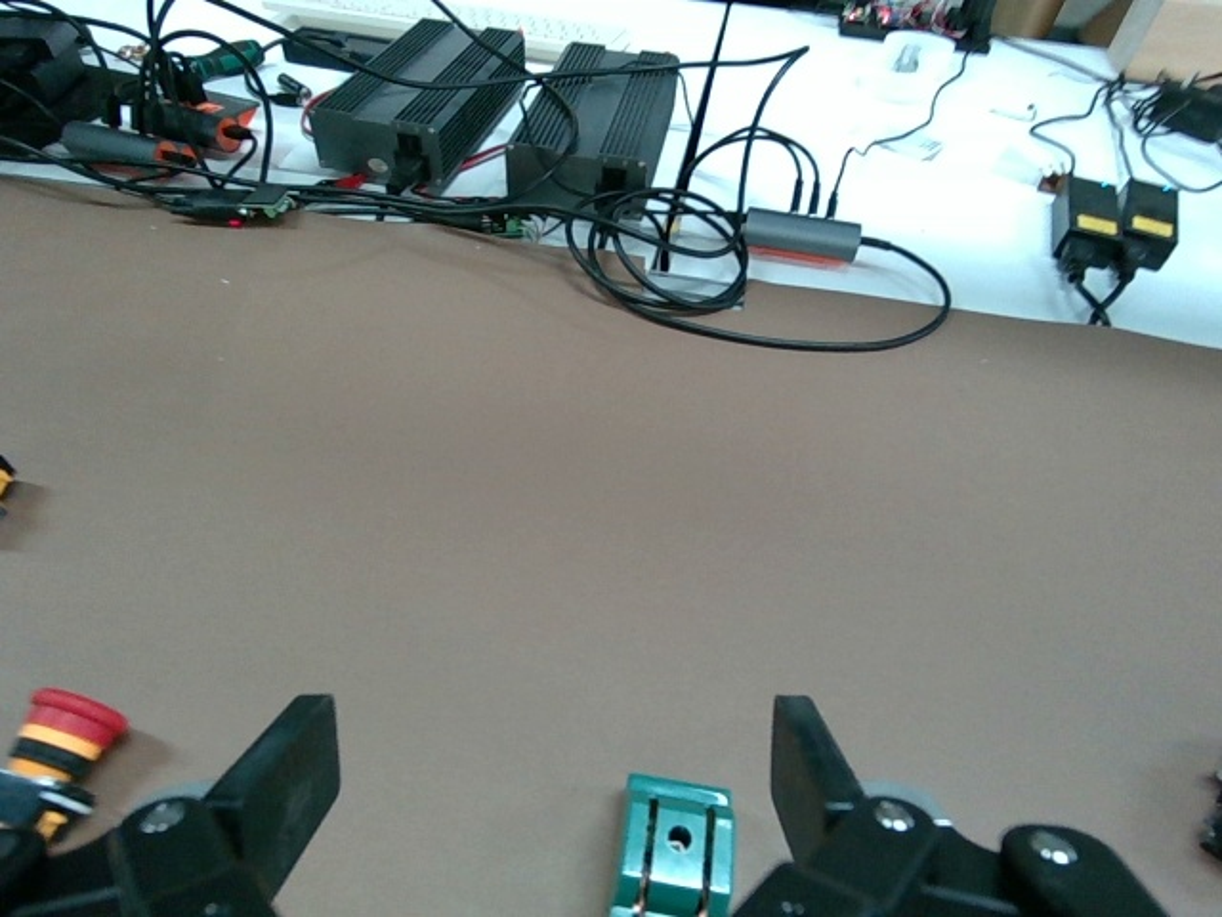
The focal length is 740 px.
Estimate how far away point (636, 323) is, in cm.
54.1
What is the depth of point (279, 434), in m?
0.452
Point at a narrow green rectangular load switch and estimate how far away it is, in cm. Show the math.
Pixel: (676, 864)
Edge pixels: (622, 845), (732, 859)
Size in the image = sqrt((732 - 622)^2 + (859 - 845)^2) = 111 px
True size: about 4.0 cm
Depth = focal length * true size / size in the image = 740 * 4.0 / 111 = 26.7 cm
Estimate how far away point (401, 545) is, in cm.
40.4
